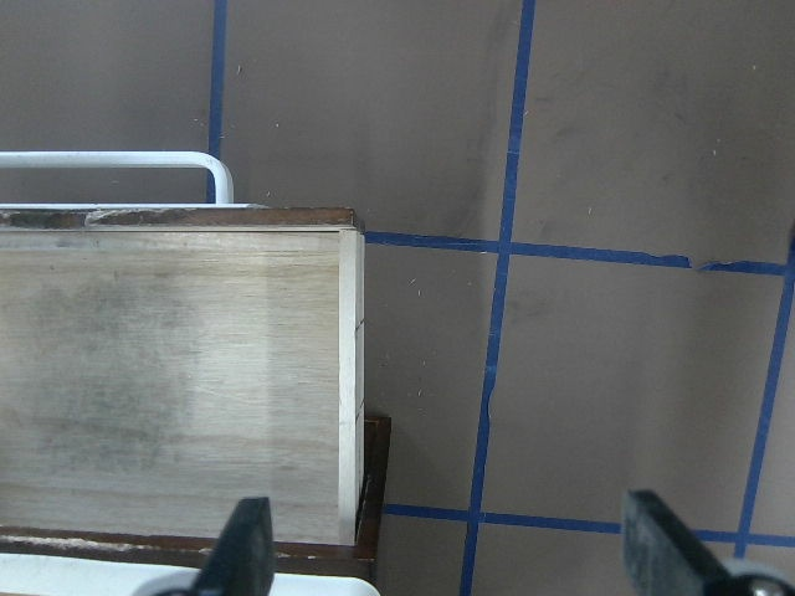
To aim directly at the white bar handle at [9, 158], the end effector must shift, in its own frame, up.
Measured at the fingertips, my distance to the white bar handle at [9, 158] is 31.5 centimetres.
